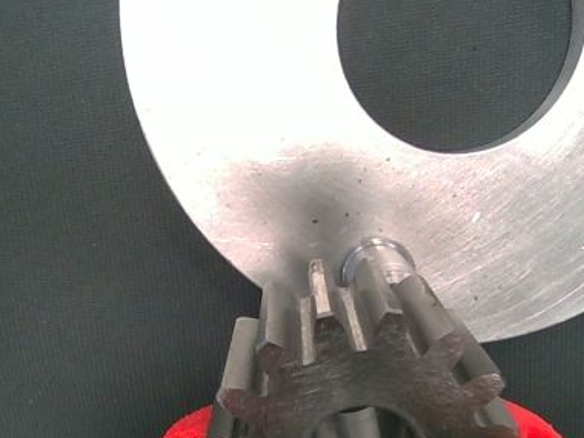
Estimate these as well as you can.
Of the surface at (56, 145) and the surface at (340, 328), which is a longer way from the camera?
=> the surface at (56, 145)
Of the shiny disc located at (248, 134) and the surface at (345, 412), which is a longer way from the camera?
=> the shiny disc located at (248, 134)
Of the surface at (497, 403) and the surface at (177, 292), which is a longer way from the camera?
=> the surface at (177, 292)
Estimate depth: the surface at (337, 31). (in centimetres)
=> 12.8cm
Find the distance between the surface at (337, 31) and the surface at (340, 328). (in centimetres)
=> 7.7cm
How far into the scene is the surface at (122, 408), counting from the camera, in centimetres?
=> 14.3cm
